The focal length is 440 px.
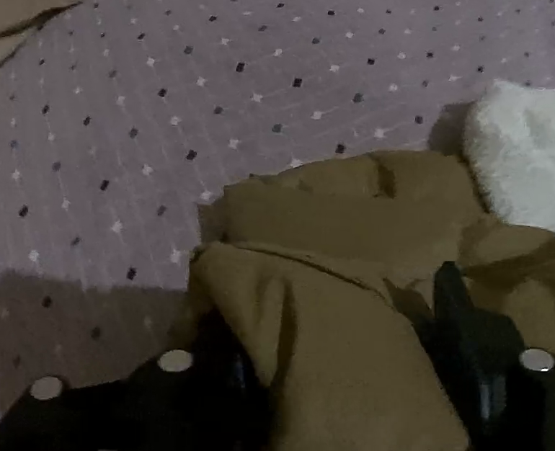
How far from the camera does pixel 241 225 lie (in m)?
0.234

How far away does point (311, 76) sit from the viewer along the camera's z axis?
359 millimetres

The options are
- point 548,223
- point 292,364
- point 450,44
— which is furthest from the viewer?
point 450,44

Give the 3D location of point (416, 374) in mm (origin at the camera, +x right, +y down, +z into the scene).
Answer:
(26, 30, 81)

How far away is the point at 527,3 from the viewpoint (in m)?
0.443

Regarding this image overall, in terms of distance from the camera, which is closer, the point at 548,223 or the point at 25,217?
the point at 548,223

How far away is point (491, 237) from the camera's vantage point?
21.5cm

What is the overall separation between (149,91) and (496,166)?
27.8 cm

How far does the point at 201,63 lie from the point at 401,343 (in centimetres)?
33.8

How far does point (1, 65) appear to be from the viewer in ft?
1.244

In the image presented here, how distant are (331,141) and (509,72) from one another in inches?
8.38

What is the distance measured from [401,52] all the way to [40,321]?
37.4 cm

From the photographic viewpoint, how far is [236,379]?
0.269 ft

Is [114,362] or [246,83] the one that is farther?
[246,83]

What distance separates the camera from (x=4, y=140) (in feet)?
1.091

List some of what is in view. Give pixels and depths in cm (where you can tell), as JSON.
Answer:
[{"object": "brown jacket", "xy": [351, 305]}, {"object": "purple dotted bedspread", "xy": [206, 83], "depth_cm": 35.7}]

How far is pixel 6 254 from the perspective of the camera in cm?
28.4

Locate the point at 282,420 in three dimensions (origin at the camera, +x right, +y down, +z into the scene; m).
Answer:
(0.000, 0.035, 0.074)
